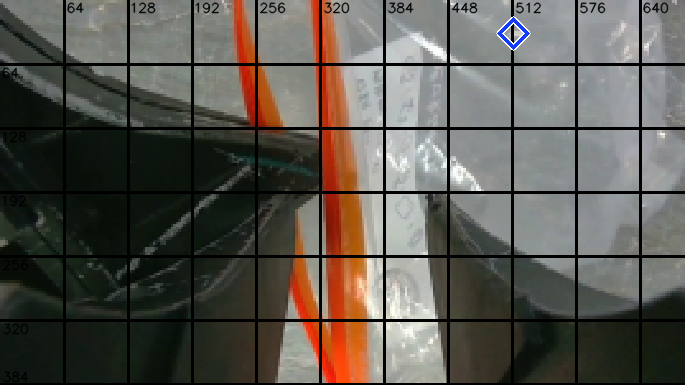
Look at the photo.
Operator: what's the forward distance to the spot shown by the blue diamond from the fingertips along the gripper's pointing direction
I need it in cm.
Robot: 18.5 cm.
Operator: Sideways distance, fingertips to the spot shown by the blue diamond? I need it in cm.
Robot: Right by 10.5 cm.
